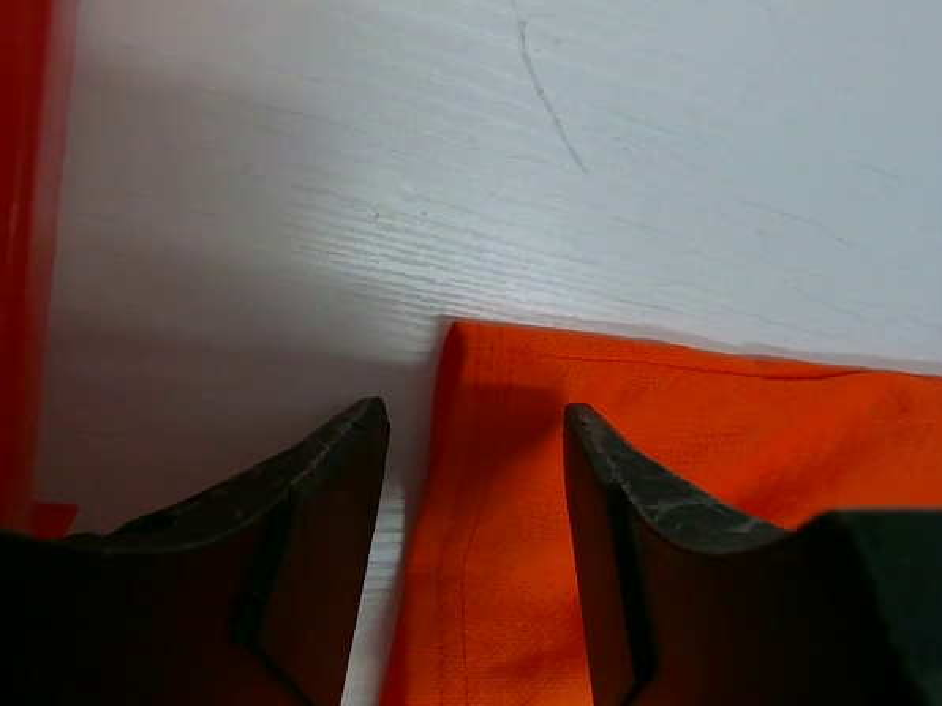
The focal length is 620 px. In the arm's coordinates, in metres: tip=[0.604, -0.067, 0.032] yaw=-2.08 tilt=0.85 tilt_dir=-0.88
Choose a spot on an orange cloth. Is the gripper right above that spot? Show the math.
Orange cloth: pixel (792, 441)
Where the gripper would land: (465, 411)
Error right in the image ≈ 0.111 m
Error up in the image ≈ -0.020 m
Image right, in the arm's axes = (cos(yaw), sin(yaw)) = (cos(-2.08), sin(-2.08)) = (-0.487, -0.873)
Image up, in the arm's axes = (-sin(yaw), cos(yaw)) = (0.873, -0.487)
Move = error right × image right + error up × image up = 0.111 × (-0.487, -0.873) + (-0.020) × (0.873, -0.487) = (-0.072, -0.087) m
New position = tip + move = (0.604, -0.067) + (-0.072, -0.087) = (0.532, -0.154) m
Distance to move = √((-0.072)² + (-0.087)²) = 0.113 m
Lined up (within 0.02 m)? 0.113 ≥ 0.02, so no
